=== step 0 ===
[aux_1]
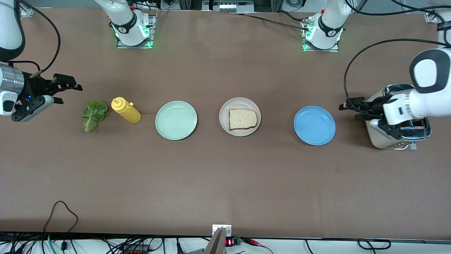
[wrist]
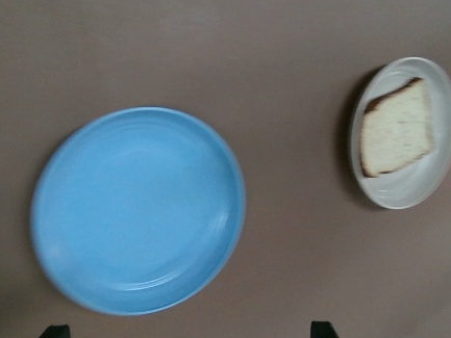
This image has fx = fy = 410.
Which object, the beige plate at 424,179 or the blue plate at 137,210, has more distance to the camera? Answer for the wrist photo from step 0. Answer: The beige plate is further away.
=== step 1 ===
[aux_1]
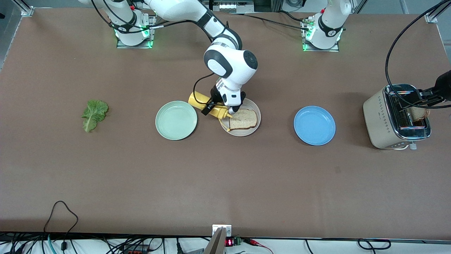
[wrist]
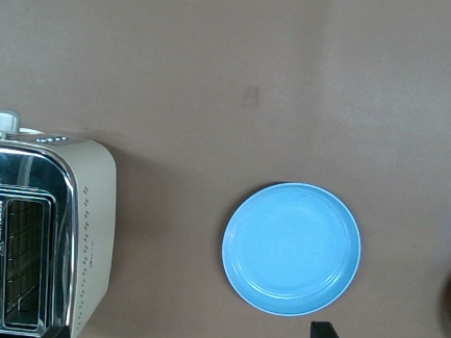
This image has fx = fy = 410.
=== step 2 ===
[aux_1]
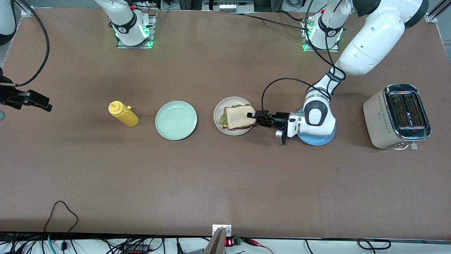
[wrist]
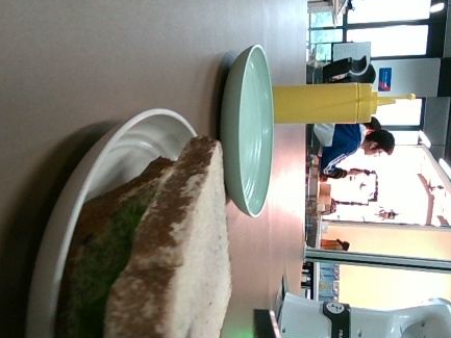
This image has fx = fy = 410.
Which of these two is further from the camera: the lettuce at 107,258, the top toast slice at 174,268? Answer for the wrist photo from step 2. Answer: The lettuce is further.
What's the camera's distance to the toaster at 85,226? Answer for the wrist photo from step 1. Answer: That's 43.6 centimeters.
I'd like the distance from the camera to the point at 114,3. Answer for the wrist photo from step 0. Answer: The depth is 35.6 centimeters.
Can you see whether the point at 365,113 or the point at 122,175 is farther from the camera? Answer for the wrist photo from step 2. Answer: The point at 365,113 is farther.
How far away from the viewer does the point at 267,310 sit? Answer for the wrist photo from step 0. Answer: Close to 49.3 centimeters.
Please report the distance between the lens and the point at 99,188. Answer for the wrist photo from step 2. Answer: The camera is 20.0 centimeters from the point at 99,188.
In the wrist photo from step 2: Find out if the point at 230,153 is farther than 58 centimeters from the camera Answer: no
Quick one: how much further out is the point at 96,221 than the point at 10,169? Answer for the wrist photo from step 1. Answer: Looks like 8.2 centimeters.
